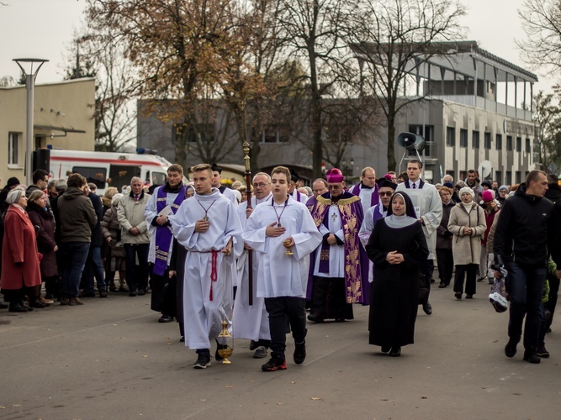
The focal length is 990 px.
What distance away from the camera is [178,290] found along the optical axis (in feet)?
32.3

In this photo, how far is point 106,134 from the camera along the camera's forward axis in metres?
53.3

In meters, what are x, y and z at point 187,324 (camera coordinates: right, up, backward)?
(-0.89, -1.09, -9.42)

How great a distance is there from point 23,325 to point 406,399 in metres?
6.46

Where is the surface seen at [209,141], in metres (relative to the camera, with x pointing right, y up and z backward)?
(-3.98, 3.87, -55.90)

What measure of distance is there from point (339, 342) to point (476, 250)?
5960 millimetres

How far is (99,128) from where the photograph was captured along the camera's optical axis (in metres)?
55.4

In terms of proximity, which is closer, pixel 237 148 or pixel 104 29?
pixel 104 29

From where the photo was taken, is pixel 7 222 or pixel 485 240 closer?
pixel 7 222

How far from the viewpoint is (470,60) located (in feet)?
243

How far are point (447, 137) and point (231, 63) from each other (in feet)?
149

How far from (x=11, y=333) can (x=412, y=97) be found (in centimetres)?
4880

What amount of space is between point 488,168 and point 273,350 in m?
24.6

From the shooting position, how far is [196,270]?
956cm

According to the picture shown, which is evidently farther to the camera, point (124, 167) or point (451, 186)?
point (124, 167)

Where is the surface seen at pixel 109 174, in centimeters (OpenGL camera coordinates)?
(-527, 110, -3058)

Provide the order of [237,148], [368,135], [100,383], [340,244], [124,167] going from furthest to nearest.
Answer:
[237,148] > [368,135] > [124,167] > [340,244] > [100,383]

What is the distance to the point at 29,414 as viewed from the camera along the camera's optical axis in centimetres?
743

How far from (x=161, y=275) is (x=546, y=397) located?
614cm

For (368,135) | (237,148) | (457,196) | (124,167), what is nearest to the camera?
(457,196)

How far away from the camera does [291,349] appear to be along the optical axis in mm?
10642

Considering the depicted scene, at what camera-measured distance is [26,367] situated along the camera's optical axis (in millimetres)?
9555

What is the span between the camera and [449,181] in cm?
2190
